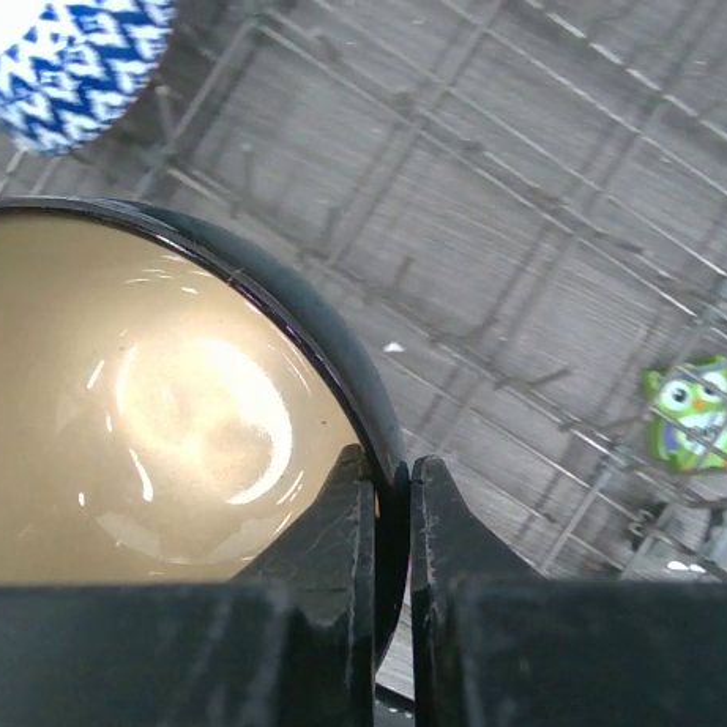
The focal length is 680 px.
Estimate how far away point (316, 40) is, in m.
0.405
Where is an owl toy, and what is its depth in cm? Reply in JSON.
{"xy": [696, 409], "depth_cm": 40.9}
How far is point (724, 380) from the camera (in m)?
0.410
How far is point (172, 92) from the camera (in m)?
0.403
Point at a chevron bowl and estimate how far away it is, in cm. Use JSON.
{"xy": [54, 55], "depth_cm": 28.9}
